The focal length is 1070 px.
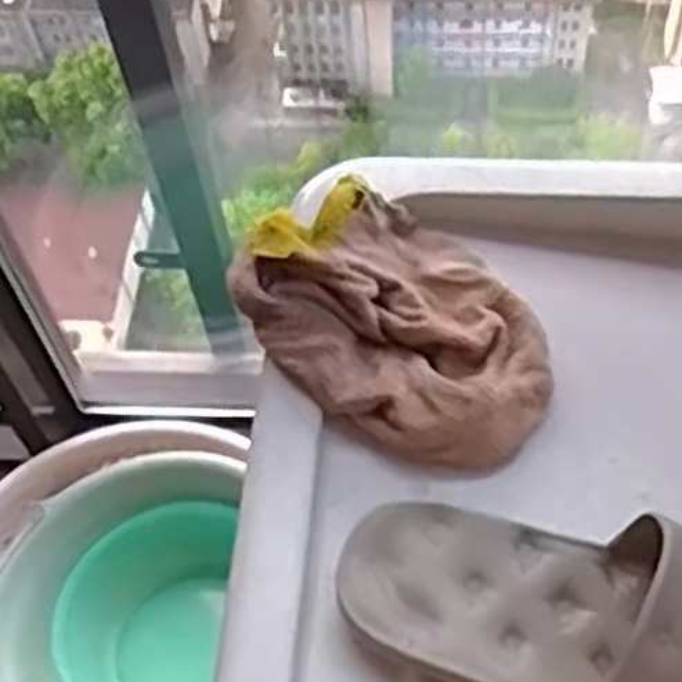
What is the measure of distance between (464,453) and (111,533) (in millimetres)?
584

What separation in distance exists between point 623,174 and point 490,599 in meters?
0.302

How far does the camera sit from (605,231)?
0.690m

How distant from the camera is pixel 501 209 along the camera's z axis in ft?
2.291

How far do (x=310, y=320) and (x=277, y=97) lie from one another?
0.373 metres

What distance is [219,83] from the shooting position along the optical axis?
0.923m

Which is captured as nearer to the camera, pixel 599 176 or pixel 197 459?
pixel 599 176

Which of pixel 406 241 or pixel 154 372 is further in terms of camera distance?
pixel 154 372

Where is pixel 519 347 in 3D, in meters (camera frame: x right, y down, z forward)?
(0.106, 0.004, 0.631)

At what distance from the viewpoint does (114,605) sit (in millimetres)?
1074

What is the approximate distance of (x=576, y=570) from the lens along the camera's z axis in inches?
21.43

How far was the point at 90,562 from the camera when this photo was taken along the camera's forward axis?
106.8 centimetres

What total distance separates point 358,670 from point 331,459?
0.117m

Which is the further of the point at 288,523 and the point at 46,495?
the point at 46,495

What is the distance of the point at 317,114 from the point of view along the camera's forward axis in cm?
95.5

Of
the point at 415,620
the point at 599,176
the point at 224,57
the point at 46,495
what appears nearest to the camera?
the point at 415,620

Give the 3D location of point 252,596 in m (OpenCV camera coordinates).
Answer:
(-0.045, 0.129, 0.547)

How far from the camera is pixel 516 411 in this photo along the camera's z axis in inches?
23.79

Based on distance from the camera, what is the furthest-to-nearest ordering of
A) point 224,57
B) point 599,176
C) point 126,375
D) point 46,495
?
1. point 126,375
2. point 46,495
3. point 224,57
4. point 599,176

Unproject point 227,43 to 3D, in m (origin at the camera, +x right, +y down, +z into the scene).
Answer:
(-0.093, -0.245, 0.886)

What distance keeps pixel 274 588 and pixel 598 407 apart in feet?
0.724

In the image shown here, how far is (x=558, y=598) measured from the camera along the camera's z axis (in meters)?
0.539

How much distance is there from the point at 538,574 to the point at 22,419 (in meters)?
0.759
